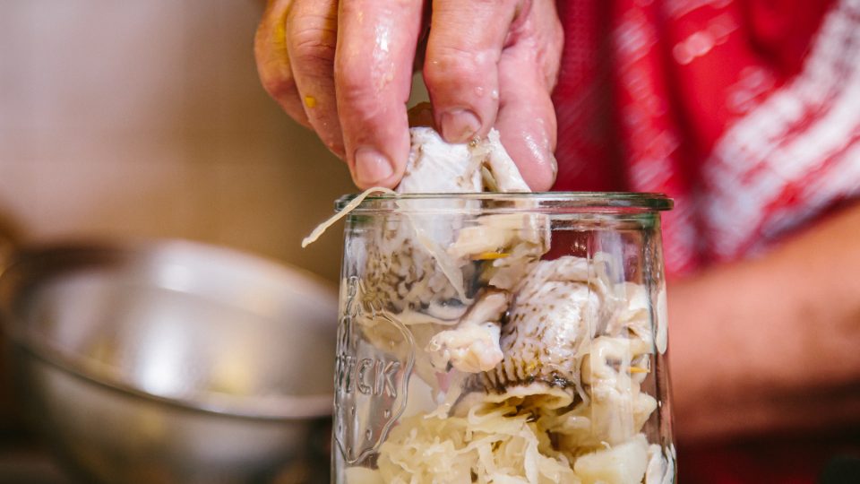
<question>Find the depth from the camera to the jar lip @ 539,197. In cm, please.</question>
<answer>37.6 cm.</answer>
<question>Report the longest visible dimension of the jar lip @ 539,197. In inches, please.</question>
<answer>4.3 in.</answer>
